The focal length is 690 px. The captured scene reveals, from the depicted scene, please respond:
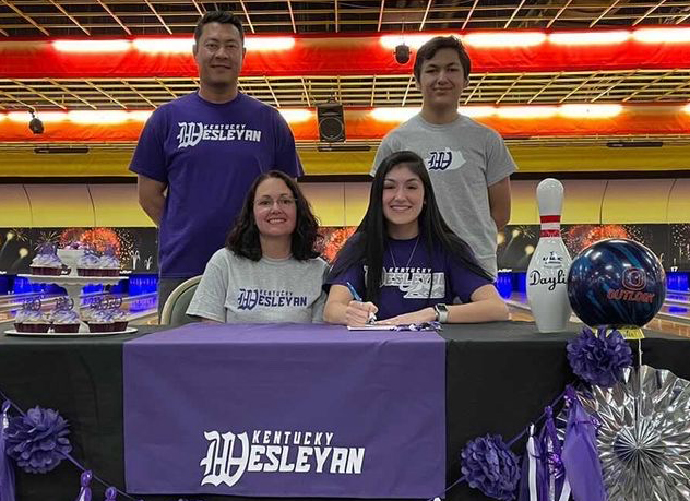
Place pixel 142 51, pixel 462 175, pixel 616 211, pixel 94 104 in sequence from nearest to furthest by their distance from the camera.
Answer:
pixel 462 175 < pixel 142 51 < pixel 94 104 < pixel 616 211

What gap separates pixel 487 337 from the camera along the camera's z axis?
1.37m

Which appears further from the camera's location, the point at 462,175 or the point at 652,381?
the point at 462,175

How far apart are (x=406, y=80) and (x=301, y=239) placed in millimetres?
5943

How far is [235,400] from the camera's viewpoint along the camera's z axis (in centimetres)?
130

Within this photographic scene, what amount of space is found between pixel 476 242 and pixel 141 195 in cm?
121

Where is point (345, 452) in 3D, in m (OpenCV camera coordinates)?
(0.00, 0.38, 1.29)

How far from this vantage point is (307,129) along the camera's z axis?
879 centimetres

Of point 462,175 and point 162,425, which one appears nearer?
point 162,425

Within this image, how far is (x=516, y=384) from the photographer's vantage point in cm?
132

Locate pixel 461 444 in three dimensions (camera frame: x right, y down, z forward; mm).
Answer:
(222, 371, 1308)

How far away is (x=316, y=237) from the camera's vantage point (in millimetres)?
2125

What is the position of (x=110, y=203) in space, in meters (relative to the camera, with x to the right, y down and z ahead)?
(-3.95, -0.79, 11.57)

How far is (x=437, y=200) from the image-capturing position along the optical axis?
240 cm

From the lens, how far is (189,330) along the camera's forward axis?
1.54m

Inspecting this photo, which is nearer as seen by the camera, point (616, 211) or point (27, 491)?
point (27, 491)

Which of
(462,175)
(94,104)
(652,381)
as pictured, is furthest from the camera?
(94,104)

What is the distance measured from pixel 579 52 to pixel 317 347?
5.20 metres

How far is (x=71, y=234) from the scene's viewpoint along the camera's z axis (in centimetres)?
1170

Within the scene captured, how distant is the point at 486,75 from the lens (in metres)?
7.18

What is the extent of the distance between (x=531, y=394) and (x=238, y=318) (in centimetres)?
91

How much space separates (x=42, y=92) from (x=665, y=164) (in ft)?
28.8

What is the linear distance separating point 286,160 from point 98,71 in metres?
3.90
